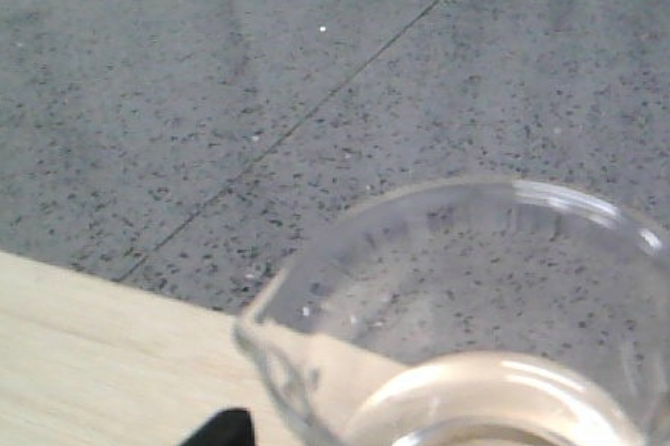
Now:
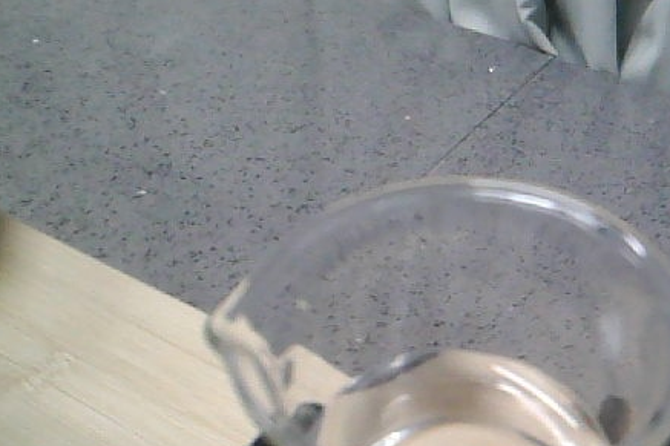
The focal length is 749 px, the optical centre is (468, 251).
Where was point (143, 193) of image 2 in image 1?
out of view
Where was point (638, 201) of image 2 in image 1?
[615, 72]
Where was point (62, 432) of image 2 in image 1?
out of view
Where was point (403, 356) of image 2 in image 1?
moved
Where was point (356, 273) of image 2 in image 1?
moved
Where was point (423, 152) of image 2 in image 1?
[344, 60]
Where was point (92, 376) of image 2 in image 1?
out of view
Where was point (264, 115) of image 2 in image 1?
[146, 50]
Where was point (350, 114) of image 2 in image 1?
[252, 35]
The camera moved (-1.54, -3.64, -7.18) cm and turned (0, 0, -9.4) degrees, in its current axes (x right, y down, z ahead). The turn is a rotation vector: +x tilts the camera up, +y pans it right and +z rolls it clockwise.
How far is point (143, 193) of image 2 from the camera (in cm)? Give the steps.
Same point in image 1: out of view, so can't triangulate
Depth ≈ 33.2 cm
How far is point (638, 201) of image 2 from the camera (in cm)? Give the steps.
Same point in image 1: (615, 72)
Lens distortion: small
With the camera's turn undone = (615, 72) rotated by (0, 0, 9.4) degrees = (642, 98)
Shift in y = 98 - 201 = -103 px
Pixels from centre = 98 - 251 = -153 px
Depth = (focal length × move down - pixels from centre × move ahead) / shift = (749 × (-3.64) - (-153) × (-7.18)) / (-103) = (-2726.36 - 1098.54) / (-103) = -3824.9 / (-103) = 37.1 cm
